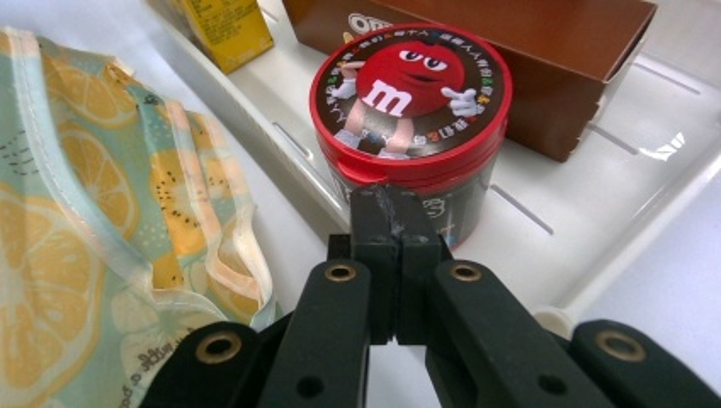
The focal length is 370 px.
The range from the camera to point column 594, row 203 is 0.168m.
The range from the camera to the red-lidded candy tub at column 412, row 87 is 0.114m.
When point column 85, row 289 and point column 143, row 220 are compared by camera distance, the farther is point column 143, row 220.
